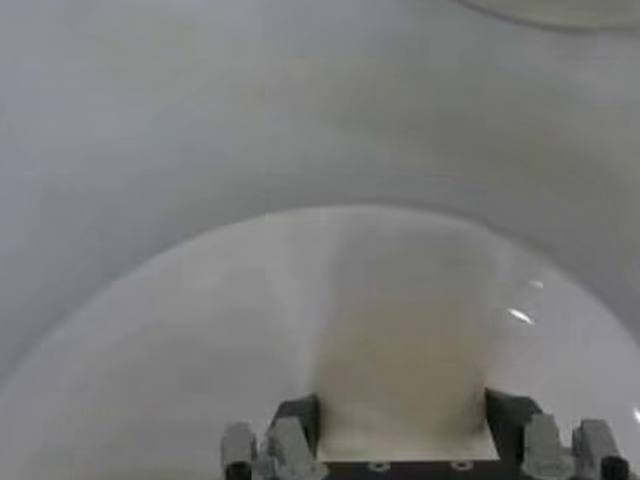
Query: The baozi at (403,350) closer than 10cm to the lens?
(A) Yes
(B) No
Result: B
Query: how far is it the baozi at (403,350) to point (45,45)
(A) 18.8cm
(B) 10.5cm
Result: A
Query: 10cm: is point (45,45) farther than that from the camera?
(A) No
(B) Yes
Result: B
